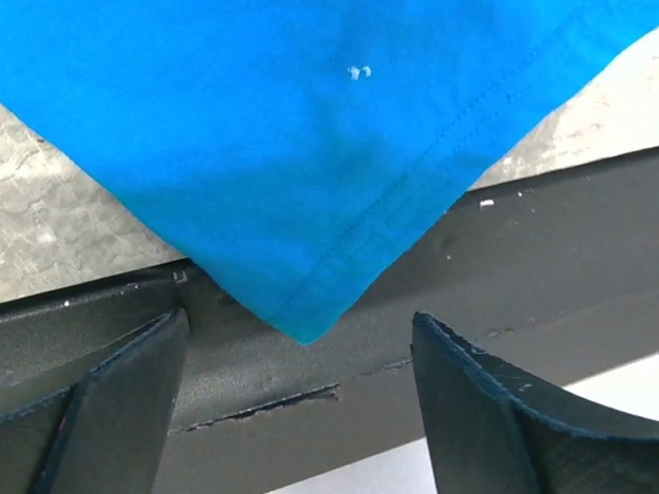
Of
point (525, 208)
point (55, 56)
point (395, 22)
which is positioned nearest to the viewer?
point (55, 56)

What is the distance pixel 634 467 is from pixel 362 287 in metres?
0.112

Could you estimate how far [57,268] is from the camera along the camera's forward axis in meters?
0.129

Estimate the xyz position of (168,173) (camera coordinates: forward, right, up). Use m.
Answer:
(0.124, -0.042, 0.019)

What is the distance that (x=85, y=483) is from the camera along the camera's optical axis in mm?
82

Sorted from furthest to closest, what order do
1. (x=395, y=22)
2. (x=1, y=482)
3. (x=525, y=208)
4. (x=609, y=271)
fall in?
1. (x=609, y=271)
2. (x=525, y=208)
3. (x=395, y=22)
4. (x=1, y=482)

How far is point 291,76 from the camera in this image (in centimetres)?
12.3

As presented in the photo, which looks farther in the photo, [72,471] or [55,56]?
[55,56]

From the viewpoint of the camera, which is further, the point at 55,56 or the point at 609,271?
the point at 609,271

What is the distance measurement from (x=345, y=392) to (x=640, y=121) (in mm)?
146

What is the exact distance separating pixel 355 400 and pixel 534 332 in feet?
0.275

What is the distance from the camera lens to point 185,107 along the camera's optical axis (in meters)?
0.118

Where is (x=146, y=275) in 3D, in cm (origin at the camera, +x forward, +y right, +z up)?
(13.9, -5.4, -0.8)

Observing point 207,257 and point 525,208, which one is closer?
point 207,257

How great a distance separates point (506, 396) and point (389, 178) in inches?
3.14

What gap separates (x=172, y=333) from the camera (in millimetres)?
131

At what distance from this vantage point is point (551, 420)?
0.066m

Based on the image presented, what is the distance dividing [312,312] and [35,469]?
9.7cm

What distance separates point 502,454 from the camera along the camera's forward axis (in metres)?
0.073

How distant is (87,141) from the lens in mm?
114

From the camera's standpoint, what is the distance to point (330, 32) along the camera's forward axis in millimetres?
121

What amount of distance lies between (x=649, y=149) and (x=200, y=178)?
0.535ft

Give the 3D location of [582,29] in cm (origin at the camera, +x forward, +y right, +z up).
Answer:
(14.2, 7.4, 6.3)
